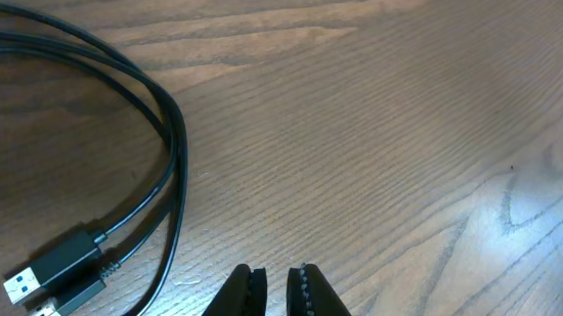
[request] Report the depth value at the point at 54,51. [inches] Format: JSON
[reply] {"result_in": 6.8}
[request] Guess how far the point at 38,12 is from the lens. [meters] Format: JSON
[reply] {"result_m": 0.172}
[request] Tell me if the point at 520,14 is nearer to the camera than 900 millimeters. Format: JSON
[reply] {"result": true}
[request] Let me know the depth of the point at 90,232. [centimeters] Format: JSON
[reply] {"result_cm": 16.5}
